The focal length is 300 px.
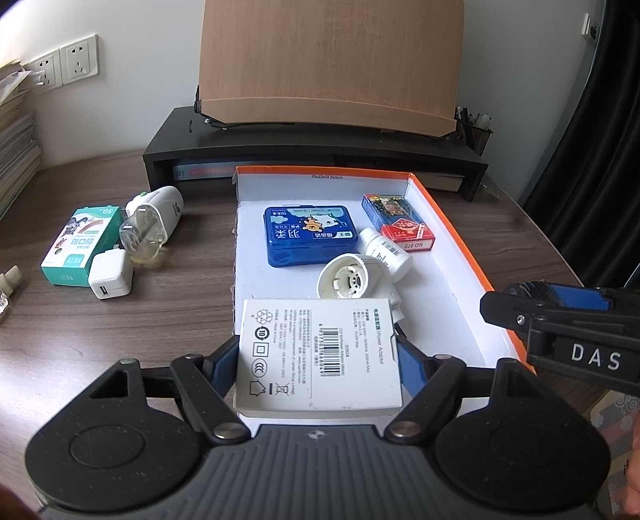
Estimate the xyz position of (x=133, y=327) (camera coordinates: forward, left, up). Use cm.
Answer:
(22.6, 16.3, -4.8)

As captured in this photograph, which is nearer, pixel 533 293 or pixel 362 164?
pixel 533 293

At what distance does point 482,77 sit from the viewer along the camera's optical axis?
47.6cm

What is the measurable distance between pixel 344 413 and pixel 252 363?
0.151 ft

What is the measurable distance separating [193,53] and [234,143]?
248 mm

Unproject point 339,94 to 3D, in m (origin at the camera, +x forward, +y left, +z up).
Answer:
(0.360, -0.030, 0.246)

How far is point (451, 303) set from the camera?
288mm

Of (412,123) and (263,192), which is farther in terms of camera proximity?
(412,123)

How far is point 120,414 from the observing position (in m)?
0.057

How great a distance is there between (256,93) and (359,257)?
0.900 ft

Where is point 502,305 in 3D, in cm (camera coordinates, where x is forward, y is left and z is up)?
(13.8, -9.9, -1.7)

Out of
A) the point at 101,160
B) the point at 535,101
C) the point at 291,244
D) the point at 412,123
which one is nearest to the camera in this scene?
the point at 291,244

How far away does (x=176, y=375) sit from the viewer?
3.30 inches

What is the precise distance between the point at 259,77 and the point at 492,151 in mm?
613

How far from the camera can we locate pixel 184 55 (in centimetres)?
36.6

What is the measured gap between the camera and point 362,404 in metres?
0.116

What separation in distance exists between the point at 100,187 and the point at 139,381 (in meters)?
0.444

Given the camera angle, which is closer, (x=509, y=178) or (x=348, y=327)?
(x=348, y=327)

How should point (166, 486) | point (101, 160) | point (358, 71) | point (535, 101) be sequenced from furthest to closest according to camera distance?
point (535, 101)
point (101, 160)
point (358, 71)
point (166, 486)

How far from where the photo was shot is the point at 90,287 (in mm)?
244

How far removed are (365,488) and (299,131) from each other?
389mm

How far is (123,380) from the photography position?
79mm

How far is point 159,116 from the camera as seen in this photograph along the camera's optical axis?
43.3 cm
